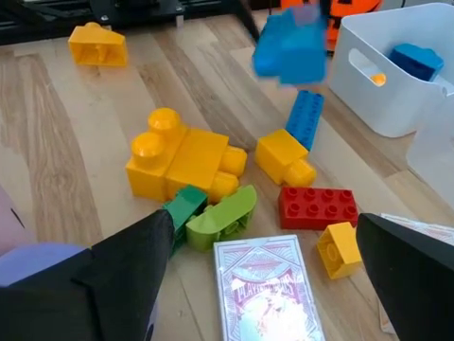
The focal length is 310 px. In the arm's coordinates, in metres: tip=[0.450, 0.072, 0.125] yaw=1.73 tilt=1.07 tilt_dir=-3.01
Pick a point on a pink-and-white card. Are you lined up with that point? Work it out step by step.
Pink-and-white card: at (265, 285)
Spot straight below the gripper: (240, 320)
Gap right in the picture: about 0.018 m
Gap up in the picture: about 0.022 m
Picture right, in the arm's axes = (cos(yaw), sin(yaw)) = (cos(1.73), sin(1.73)) = (-0.159, 0.987)
Picture up, in the arm's axes = (-sin(yaw), cos(yaw)) = (-0.987, -0.159)
Move = gap right * picture right + gap up * picture up = 0.018 * (-0.159, 0.987) + 0.022 * (-0.987, -0.159) = (-0.025, 0.014) m
Target = tip + move = (0.450, 0.072) + (-0.025, 0.014) = (0.425, 0.086) m
Length of the move = sqrt((-0.025)^2 + 0.014^2) = 0.029 m
Lined up (within 0.02 m)? 0.029 >= 0.02, so no
